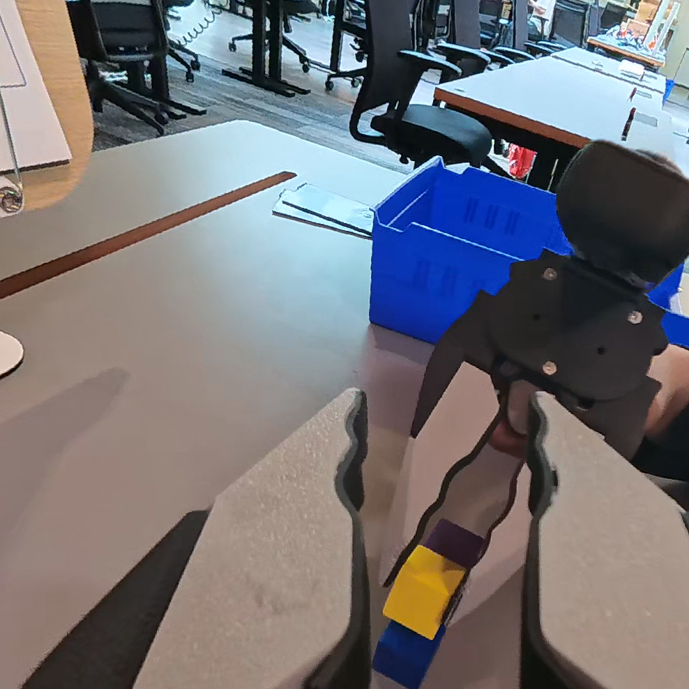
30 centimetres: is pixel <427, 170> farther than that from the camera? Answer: Yes
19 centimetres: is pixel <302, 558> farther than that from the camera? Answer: No
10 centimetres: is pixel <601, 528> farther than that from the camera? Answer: No
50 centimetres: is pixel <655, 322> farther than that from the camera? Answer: No
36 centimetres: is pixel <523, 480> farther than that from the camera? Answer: No
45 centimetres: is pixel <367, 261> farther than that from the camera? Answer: Yes
